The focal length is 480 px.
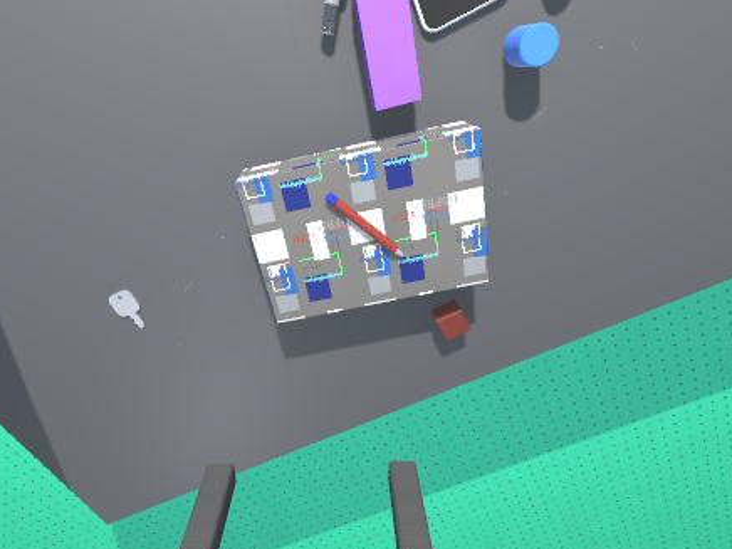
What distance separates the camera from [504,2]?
0.42 metres

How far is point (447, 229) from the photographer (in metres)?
0.43

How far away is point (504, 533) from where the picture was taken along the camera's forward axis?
63.41 inches

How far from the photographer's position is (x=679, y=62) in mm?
450

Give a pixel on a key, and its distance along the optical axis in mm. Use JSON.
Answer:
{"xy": [126, 306], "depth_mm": 486}

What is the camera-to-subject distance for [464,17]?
42.0 cm

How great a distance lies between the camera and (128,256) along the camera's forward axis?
46.9 cm

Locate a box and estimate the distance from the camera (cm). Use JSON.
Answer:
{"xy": [392, 195], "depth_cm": 41.4}

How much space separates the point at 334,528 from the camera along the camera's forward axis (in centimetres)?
153.9

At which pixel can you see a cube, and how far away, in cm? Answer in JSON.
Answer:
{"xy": [450, 319], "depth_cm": 49.8}

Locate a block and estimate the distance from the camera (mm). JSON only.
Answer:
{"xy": [386, 37], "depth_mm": 389}

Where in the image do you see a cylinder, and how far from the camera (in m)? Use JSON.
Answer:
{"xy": [531, 46], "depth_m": 0.396}

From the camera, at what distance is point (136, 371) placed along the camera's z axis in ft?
1.71

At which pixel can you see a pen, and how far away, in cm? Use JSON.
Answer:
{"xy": [363, 224], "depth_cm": 41.3}
